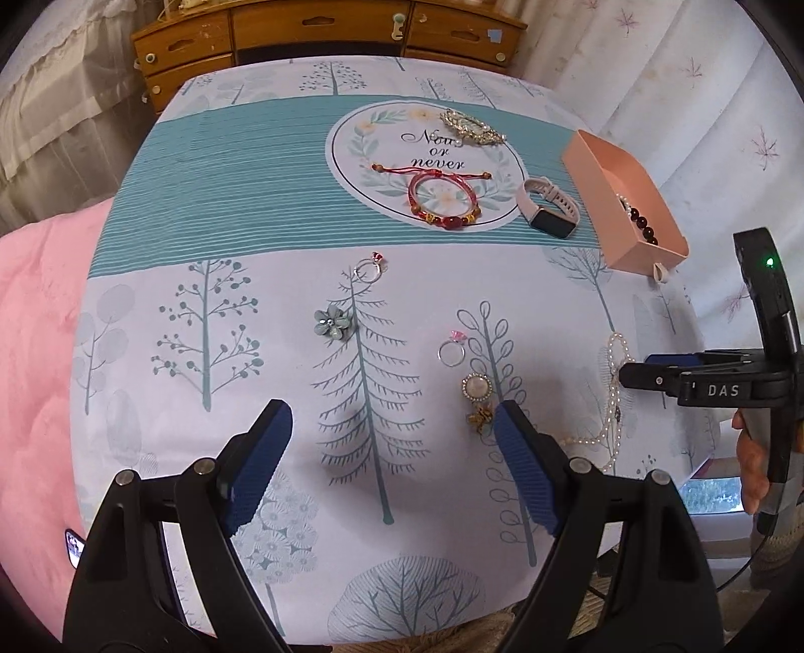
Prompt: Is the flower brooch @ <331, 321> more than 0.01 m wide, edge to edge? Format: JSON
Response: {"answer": true}

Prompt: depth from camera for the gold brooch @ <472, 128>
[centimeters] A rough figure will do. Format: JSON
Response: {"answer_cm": 30}

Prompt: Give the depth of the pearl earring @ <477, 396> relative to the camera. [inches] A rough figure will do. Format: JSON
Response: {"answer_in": 7}

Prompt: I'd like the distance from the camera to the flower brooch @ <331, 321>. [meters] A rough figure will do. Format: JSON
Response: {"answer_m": 0.19}

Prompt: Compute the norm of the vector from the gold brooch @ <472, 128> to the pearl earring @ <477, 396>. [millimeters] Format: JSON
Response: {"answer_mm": 289}

